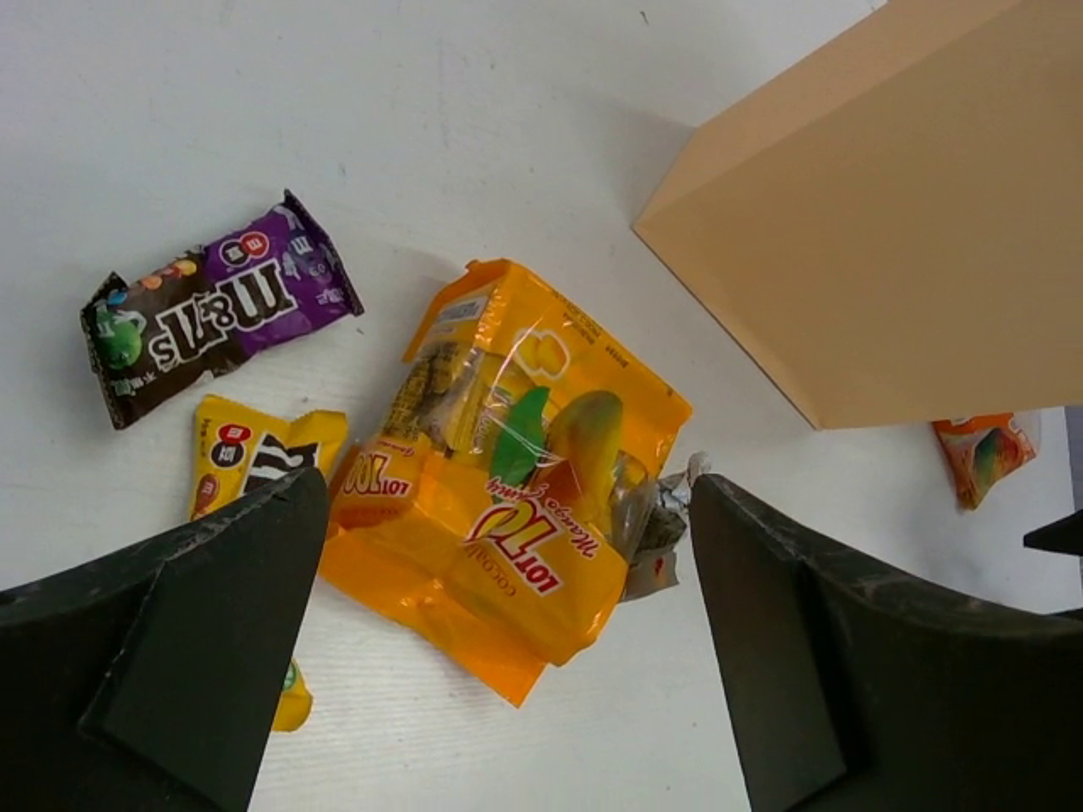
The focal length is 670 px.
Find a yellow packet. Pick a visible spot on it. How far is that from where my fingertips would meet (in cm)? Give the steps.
Where the fingertips would meet: at (504, 487), depth ≈ 14.9 cm
Yellow packet: at (491, 511), depth ≈ 27.0 cm
Ahead = object depth - fingertip depth = 27.0 - 14.9 = 12.1 cm
Right of the fingertips ≈ -1.0 cm
Down from the fingertips ≈ 2.3 cm
Distance = sqrt(ahead^2 + right^2 + down^2) = sqrt(12.1^2 + (-1.0)^2 + 2.3^2) = 12.4 cm
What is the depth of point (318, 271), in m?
0.291
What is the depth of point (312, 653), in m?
0.291
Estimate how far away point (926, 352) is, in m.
0.372
